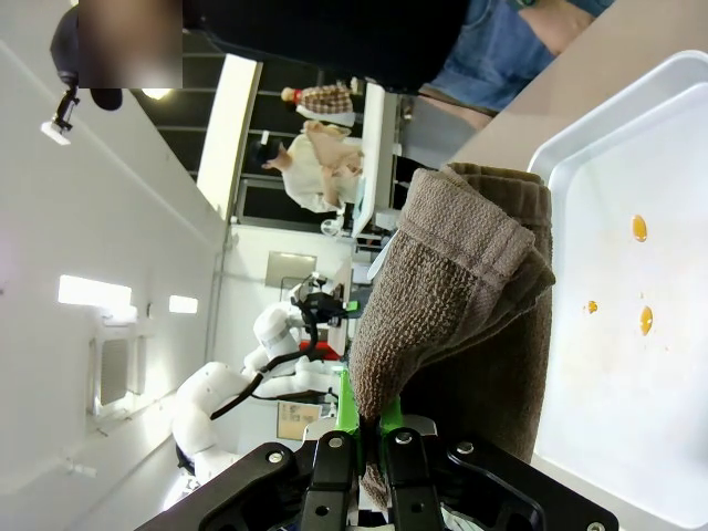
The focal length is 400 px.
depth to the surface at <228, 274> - 572 cm.
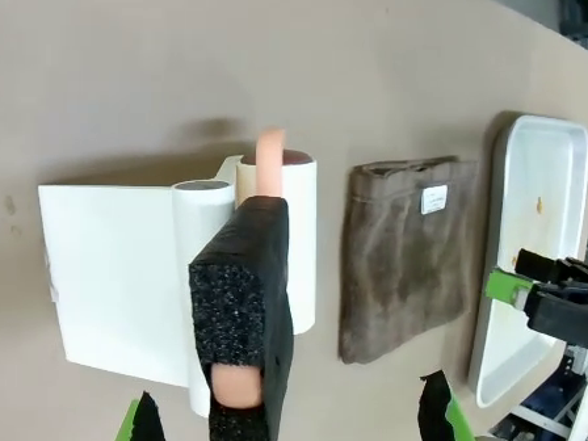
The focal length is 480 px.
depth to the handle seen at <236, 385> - 14 cm.
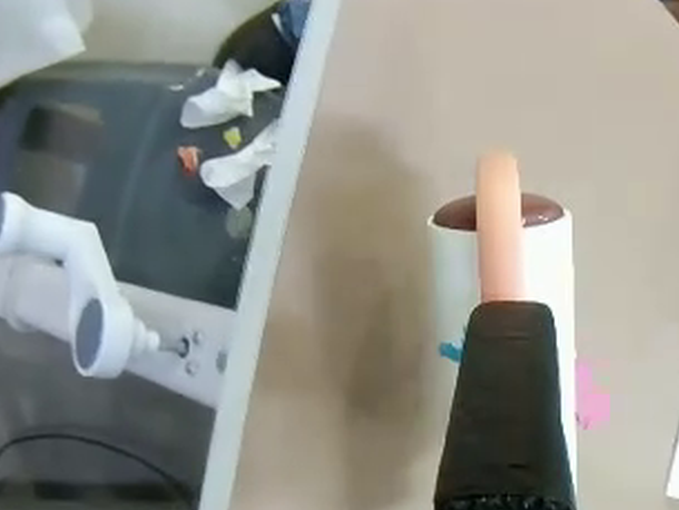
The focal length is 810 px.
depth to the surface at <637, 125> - 39 cm.
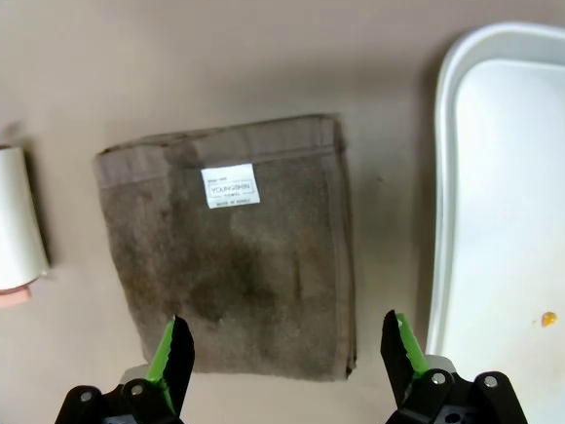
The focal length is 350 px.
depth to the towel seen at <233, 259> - 21 cm.
